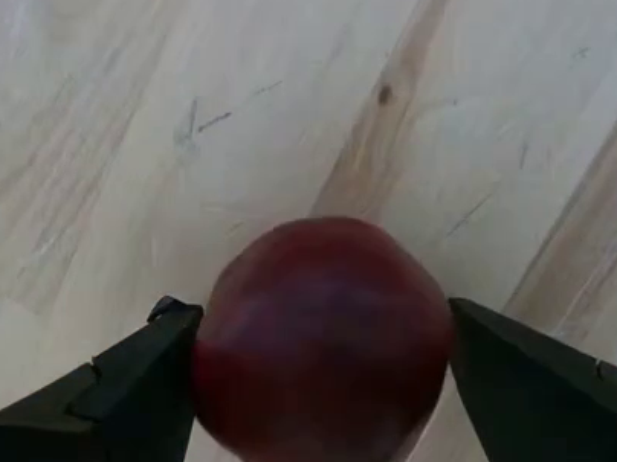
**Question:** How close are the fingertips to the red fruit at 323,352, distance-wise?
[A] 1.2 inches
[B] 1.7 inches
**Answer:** [A]

